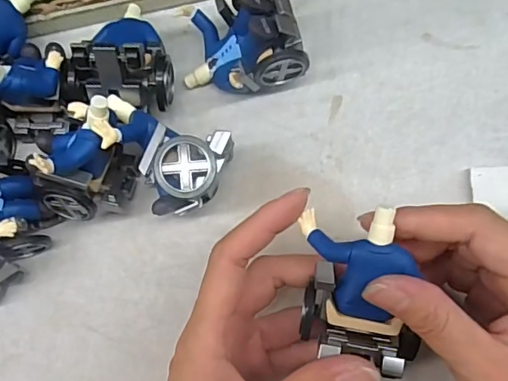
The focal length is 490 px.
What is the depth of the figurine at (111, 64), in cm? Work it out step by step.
Opposite edges: (63, 70), (174, 70)
Real size: about 5.6 cm
Apparent size = 174 - 63 = 111 px
Depth = focal length * real size / apparent size = 490 * 5.6 / 111 = 24.7 cm
